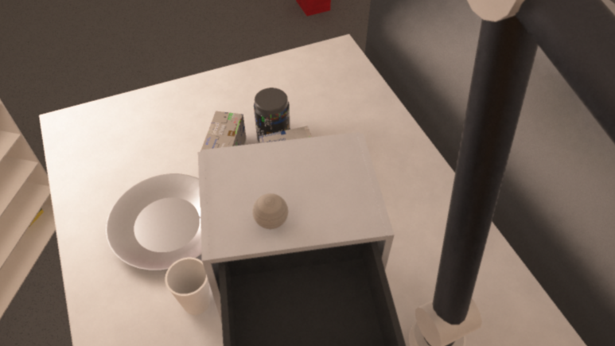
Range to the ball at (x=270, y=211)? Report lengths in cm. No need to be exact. 60
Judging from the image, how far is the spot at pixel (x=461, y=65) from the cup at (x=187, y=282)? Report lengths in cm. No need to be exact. 69
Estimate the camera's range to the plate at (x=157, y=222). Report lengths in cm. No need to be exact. 102
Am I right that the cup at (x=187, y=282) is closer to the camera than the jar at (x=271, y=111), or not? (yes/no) Yes
